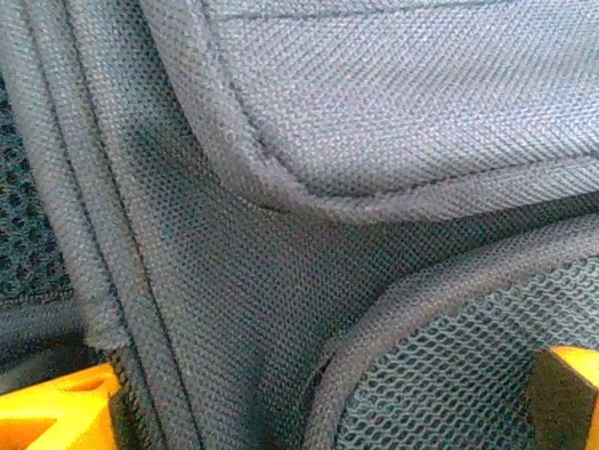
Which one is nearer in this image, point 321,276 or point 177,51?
point 177,51

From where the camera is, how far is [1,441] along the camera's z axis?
0.258 ft

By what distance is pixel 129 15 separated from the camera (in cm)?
7.1

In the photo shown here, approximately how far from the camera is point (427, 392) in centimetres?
8.7

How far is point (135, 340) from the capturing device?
0.08m

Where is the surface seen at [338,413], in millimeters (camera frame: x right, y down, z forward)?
(6, 29, 84)

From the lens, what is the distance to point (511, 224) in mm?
91

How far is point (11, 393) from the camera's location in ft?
0.29

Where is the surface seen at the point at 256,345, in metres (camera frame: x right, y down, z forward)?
(-0.007, 0.019, 0.086)

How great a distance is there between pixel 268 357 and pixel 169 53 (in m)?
0.05

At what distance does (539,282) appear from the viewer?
0.09 metres

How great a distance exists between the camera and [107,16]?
0.07m

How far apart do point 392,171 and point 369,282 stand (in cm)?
2.5

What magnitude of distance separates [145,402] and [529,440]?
67mm

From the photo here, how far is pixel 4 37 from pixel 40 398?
2.01 inches

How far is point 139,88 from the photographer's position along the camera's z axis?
0.236 ft

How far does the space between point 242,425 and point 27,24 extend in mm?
66

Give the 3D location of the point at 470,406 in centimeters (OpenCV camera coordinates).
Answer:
(3.0, 3.1, 9.0)
